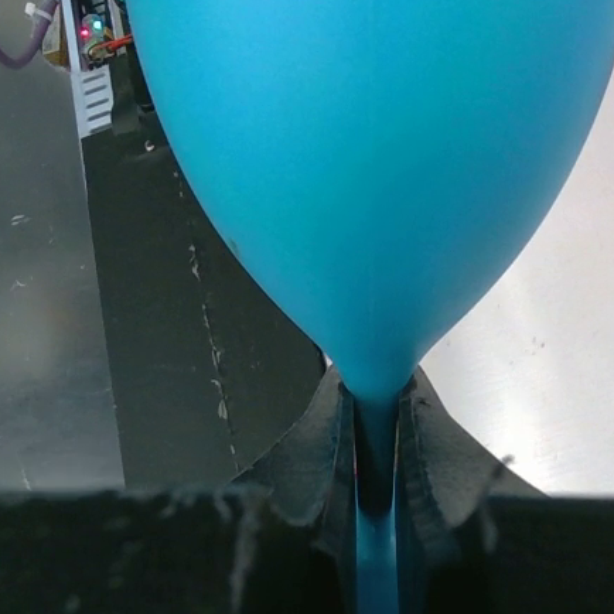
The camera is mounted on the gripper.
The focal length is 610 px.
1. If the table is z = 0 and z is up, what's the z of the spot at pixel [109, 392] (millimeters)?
0
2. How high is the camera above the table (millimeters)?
344
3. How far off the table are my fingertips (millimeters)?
198
